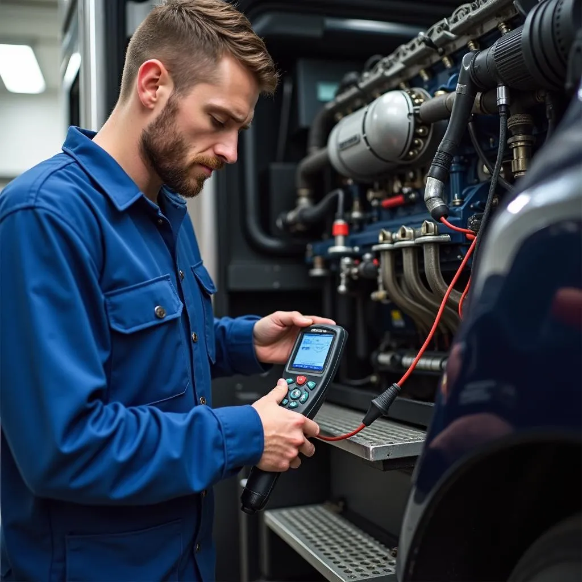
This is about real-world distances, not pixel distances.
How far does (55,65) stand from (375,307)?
2263 mm

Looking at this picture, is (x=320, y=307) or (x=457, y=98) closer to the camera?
(x=457, y=98)

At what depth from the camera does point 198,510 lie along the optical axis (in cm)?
104

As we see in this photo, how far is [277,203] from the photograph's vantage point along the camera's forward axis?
2.03 m

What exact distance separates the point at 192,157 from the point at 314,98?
1080mm

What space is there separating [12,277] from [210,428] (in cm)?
33

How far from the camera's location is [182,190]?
43.1 inches

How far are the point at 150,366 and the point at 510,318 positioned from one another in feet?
1.84

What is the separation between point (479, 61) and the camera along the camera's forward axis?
3.66ft

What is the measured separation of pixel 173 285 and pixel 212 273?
0.83 meters

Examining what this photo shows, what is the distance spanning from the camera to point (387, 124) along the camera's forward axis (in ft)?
4.75

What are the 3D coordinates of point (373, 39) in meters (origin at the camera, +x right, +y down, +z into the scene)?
(0.26, -0.78, 1.98)

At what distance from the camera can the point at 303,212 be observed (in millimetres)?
1881

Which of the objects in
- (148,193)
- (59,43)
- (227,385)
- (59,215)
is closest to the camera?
(59,215)

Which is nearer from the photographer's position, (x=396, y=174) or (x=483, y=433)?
(x=483, y=433)

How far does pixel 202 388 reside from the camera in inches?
43.2

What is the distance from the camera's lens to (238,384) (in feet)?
6.23

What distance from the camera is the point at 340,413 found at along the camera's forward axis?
60.6 inches

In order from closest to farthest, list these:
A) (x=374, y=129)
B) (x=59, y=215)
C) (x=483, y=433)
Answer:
(x=483, y=433) < (x=59, y=215) < (x=374, y=129)

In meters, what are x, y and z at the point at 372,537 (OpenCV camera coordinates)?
(0.20, 0.60, 1.54)

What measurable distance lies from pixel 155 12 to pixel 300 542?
1164 mm

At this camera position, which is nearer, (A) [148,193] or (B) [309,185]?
(A) [148,193]

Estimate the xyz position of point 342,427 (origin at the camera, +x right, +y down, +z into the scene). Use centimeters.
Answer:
(11, 28, 132)
